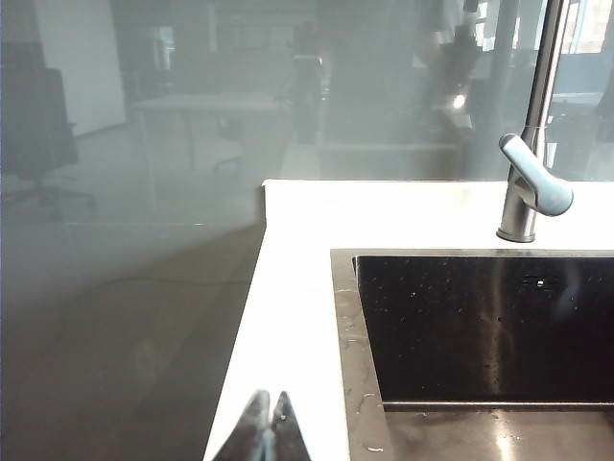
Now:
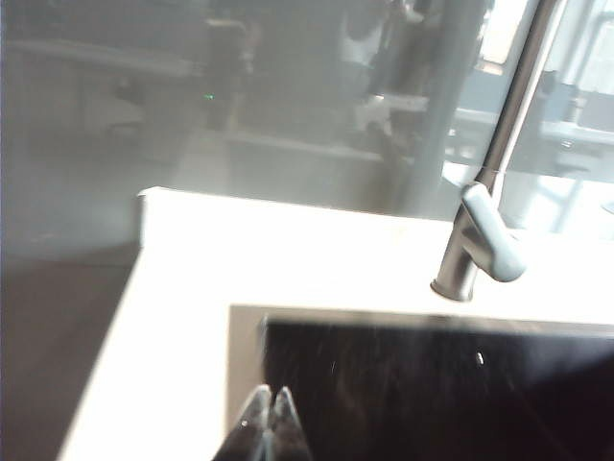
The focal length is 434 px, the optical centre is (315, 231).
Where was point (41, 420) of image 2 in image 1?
[204, 360]
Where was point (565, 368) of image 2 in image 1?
out of view
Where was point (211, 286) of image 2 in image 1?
[319, 239]
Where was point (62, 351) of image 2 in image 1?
[216, 304]
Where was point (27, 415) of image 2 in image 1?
[194, 356]
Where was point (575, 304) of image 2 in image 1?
out of view
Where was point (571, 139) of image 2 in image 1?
out of view
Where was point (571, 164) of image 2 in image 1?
out of view
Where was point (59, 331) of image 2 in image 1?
[214, 289]
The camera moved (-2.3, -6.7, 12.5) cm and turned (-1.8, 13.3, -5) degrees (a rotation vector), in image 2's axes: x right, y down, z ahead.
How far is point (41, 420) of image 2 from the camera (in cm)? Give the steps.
Match in image 1: (204, 360)
Lens distortion: small
With the camera's turn undone = (204, 360) rotated by (1.8, -13.3, 5) degrees = (78, 341)
Parallax in y = 341 - 420 = -79 px
Pixels from centre = 341 - 231 = 110 px
Depth = (focal length * move down - pixels from centre * move ahead) / parallax = (434 * (-6.7) - 110 * 12.5) / (-79) = (-2907.8 - 1375) / (-79) = -4282.8 / (-79) = 54.2 cm
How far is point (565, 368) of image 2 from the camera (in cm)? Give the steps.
Match in image 1: out of view, so can't triangulate
Estimated depth: about 44.4 cm
